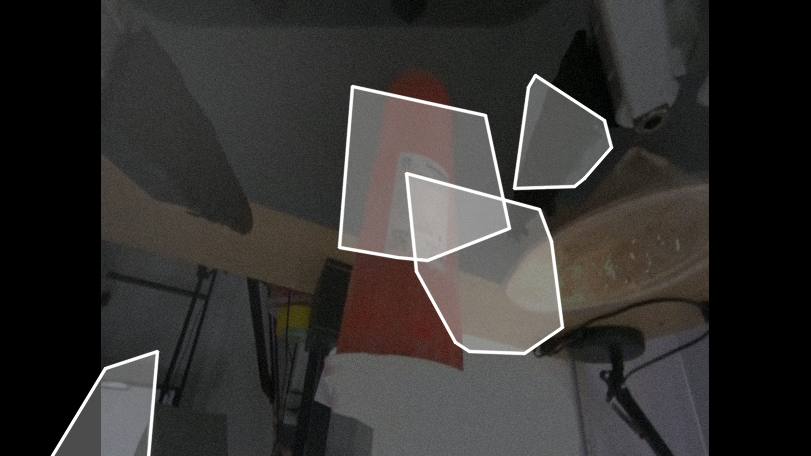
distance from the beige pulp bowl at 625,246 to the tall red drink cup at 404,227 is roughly 0.28 m
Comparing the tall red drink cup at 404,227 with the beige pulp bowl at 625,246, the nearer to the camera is the tall red drink cup.
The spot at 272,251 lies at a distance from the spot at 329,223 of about 0.14 m.
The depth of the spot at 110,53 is 0.07 m.
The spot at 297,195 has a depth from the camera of 0.38 m.
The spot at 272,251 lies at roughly 0.50 m from the camera.
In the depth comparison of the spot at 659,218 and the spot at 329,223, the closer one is the spot at 659,218.
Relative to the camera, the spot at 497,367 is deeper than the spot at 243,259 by 0.21 m.
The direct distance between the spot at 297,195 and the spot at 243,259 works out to 0.23 m.
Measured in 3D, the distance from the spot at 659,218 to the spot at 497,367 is 0.53 m.
